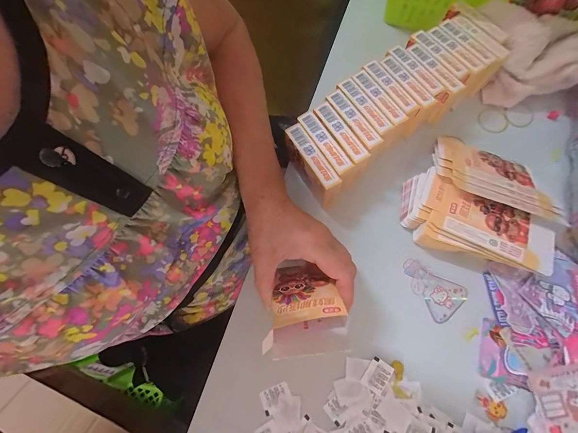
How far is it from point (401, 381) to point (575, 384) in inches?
6.82

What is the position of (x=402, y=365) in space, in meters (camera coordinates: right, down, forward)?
(0.124, 0.163, 0.302)

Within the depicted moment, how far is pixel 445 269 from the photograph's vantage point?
33.4 cm

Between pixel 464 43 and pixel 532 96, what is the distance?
13.1 centimetres

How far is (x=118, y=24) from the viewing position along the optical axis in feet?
0.534

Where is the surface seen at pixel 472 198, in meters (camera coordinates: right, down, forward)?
(0.211, -0.020, 0.316)

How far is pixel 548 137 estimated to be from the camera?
0.382 m

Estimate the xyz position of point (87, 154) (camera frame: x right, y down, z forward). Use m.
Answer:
(-0.115, -0.035, 0.157)

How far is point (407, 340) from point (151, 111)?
0.332 metres

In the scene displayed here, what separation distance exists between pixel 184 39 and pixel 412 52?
0.948 feet

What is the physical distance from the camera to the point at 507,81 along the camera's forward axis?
1.255 ft

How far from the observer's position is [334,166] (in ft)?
1.017

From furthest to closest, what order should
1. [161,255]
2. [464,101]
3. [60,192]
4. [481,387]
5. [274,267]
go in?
1. [464,101]
2. [481,387]
3. [274,267]
4. [161,255]
5. [60,192]

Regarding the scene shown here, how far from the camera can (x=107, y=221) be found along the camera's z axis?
0.183 meters

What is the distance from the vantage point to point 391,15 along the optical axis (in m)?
0.481

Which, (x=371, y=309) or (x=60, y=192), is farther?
(x=371, y=309)

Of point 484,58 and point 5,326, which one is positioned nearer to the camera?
point 5,326

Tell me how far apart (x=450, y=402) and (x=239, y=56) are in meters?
0.431

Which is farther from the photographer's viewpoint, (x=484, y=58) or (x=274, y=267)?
(x=484, y=58)

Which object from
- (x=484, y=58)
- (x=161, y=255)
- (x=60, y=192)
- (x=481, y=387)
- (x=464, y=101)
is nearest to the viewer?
(x=60, y=192)

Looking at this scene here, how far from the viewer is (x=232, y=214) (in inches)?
11.34

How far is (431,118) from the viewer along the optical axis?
375mm

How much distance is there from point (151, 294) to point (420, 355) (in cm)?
28.6
